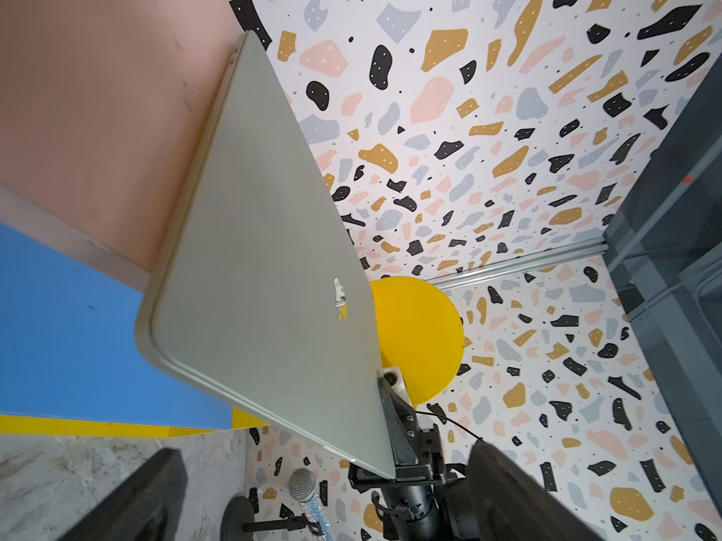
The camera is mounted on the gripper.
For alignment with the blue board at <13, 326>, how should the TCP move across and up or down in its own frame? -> 274 mm left; 63 mm down
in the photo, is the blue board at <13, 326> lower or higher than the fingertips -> higher
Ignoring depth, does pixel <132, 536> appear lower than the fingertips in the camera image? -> yes
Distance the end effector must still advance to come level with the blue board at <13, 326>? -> 163 mm
